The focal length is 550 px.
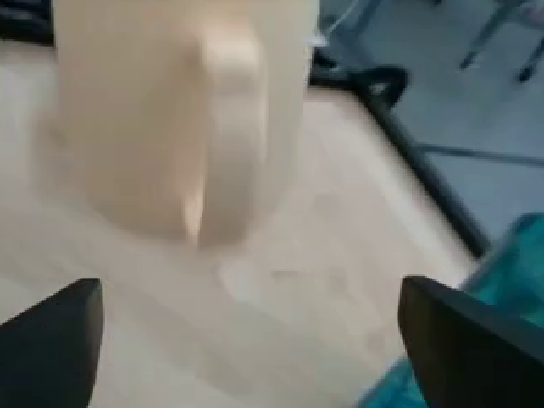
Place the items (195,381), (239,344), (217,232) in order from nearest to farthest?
(217,232) → (195,381) → (239,344)

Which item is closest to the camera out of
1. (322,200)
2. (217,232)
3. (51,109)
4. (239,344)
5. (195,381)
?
(217,232)

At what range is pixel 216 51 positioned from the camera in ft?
0.427

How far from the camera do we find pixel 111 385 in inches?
11.34

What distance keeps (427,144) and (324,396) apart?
8.055 ft

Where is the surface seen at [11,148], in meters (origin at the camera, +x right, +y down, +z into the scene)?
(-0.221, -0.047, 0.438)

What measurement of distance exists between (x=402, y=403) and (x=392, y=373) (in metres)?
0.025

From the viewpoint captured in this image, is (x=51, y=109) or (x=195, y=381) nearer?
(x=195, y=381)

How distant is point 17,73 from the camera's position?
51.0 centimetres

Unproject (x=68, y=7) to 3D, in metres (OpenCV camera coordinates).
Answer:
(-0.057, -0.055, 0.146)

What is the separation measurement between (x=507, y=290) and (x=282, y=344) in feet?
0.520

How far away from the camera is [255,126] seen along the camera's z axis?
12.2cm

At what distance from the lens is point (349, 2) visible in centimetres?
354.7

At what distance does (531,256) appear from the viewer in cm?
28.2

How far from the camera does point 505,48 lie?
165.80 inches

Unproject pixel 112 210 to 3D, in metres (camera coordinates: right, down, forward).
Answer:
(-0.052, 0.002, 0.173)

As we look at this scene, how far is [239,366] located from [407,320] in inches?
9.59

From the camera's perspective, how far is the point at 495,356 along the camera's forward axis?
0.081 meters

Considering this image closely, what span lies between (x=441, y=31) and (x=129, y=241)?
4.040 meters

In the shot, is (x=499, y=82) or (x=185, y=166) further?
(x=499, y=82)

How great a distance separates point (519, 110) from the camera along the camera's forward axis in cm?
345.6

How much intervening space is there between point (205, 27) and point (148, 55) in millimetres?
17

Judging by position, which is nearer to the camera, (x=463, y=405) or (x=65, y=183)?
(x=463, y=405)
